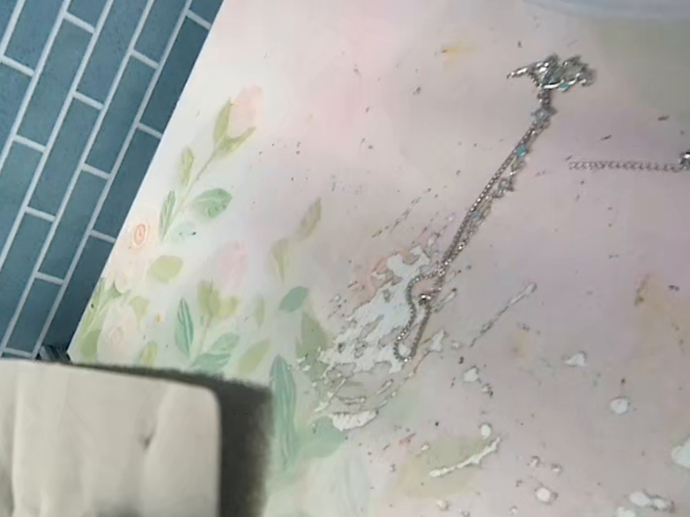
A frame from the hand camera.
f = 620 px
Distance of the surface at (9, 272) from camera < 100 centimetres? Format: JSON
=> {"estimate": true}
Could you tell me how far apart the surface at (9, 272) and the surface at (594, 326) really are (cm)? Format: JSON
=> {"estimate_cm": 53}
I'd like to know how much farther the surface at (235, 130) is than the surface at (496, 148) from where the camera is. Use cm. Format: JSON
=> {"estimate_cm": 15}
